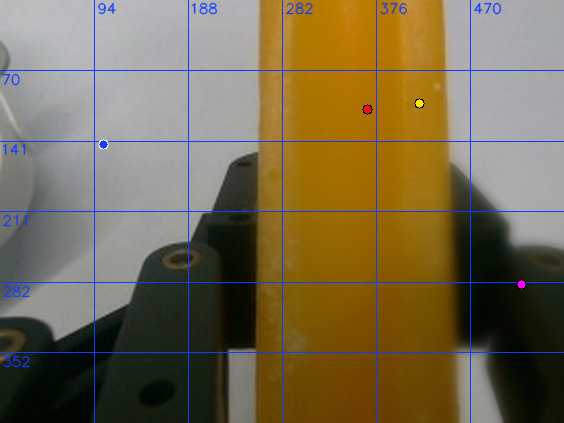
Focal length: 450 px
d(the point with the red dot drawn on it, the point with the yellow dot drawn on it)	0.9 centimetres
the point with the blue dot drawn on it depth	21.5 centimetres
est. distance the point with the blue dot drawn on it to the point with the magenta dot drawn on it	19.4 centimetres
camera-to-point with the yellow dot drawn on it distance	7.4 centimetres
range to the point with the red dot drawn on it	7.4 centimetres
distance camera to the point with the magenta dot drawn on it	7.0 centimetres
